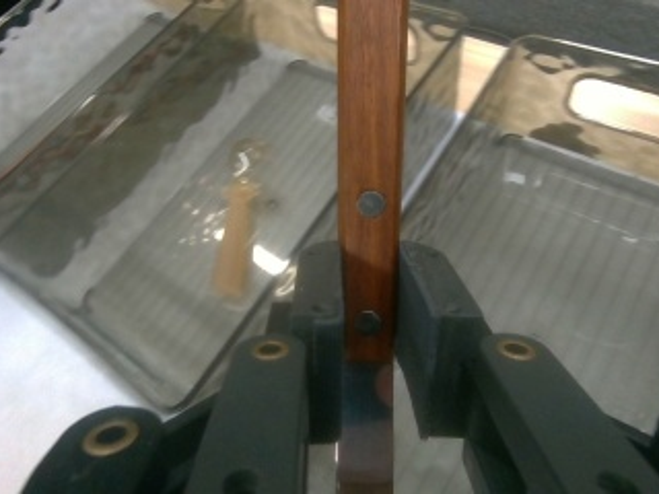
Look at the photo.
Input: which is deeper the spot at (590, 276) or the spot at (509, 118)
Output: spot at (509, 118)
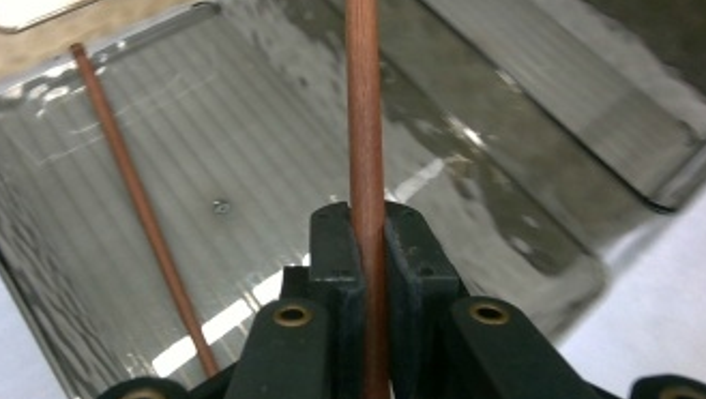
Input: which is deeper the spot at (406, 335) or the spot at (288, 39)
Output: spot at (288, 39)
